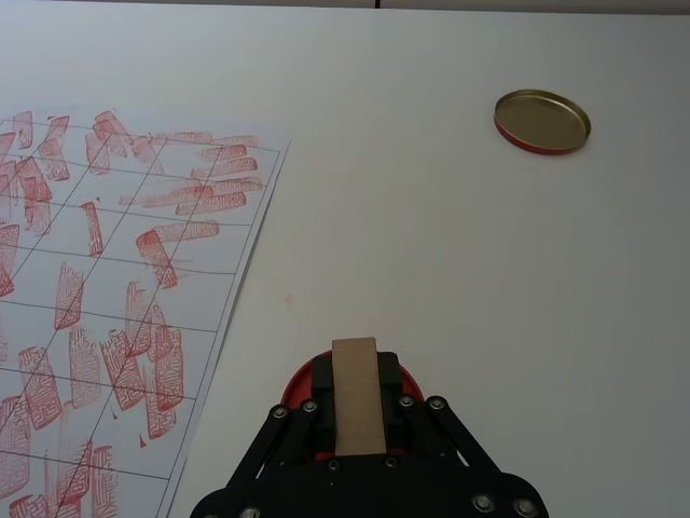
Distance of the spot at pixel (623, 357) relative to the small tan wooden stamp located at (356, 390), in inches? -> 5.5 in
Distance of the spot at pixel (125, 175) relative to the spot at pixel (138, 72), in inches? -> 4.3 in
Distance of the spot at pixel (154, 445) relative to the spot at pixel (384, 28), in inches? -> 13.9 in
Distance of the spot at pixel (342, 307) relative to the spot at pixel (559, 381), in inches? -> 4.2 in
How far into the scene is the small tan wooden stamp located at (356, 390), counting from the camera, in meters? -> 0.155 m
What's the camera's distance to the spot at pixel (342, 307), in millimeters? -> 215 mm
